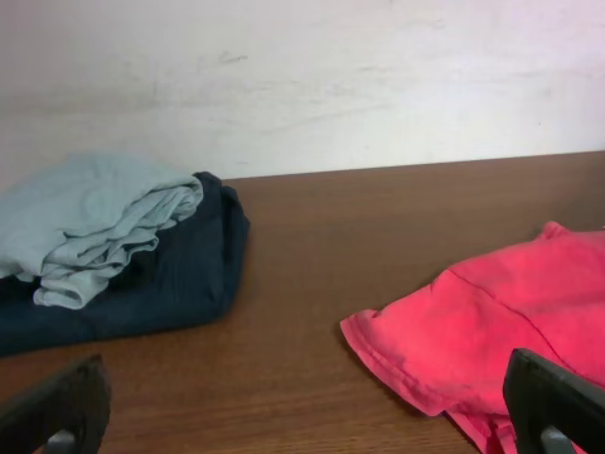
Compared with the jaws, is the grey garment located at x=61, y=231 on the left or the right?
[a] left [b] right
[a]
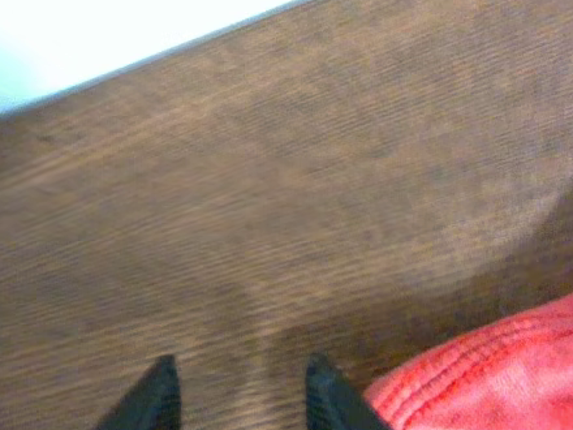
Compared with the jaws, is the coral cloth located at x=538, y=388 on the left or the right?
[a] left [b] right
[b]
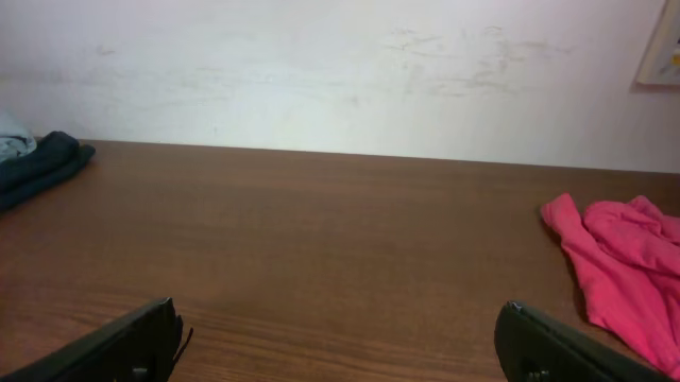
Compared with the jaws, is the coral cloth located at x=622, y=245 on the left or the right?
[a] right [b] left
[a]
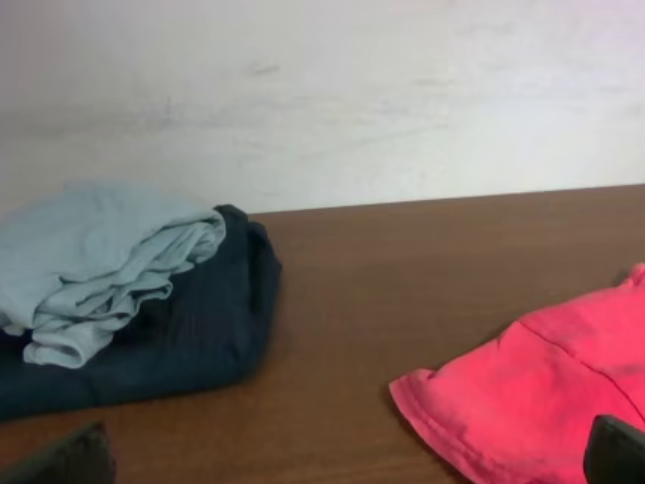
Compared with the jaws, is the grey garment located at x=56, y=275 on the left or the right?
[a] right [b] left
[b]
